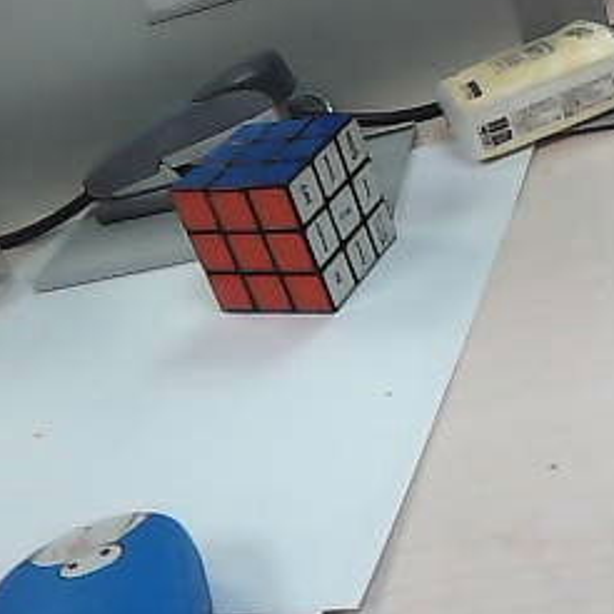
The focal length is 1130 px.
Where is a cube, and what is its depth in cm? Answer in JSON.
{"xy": [283, 210], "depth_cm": 41.8}
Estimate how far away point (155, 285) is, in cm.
51.0
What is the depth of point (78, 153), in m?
0.606
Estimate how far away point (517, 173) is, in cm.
49.3
